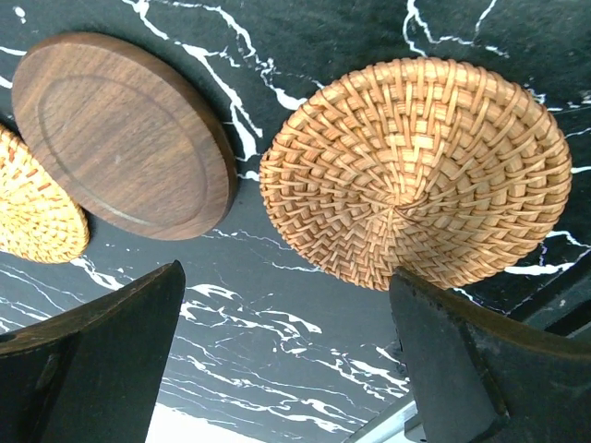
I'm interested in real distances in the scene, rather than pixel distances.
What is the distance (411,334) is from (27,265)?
0.811 feet

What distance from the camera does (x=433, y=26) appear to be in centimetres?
9.1

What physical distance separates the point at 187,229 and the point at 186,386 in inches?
9.07

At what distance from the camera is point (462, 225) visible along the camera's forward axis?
11.7 centimetres

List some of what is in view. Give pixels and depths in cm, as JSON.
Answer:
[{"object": "woven coaster", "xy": [416, 175], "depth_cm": 11.1}, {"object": "dark wood coaster", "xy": [120, 134], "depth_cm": 13.3}]

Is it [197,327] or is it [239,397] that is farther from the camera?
[239,397]

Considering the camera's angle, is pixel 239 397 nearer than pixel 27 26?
No

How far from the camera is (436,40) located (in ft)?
0.304

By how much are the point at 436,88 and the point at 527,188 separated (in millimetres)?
40

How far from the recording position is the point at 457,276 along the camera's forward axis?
13.2 centimetres

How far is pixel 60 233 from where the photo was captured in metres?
0.191

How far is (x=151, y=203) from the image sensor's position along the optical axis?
155 millimetres

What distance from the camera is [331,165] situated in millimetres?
116

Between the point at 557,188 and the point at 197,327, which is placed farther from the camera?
the point at 197,327

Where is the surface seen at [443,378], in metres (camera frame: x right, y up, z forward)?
(0.041, -0.041, 0.094)

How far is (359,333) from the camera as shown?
19.9 cm

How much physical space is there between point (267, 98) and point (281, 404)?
27.2cm

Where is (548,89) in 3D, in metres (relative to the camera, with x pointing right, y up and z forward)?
(0.068, 0.035, 0.094)
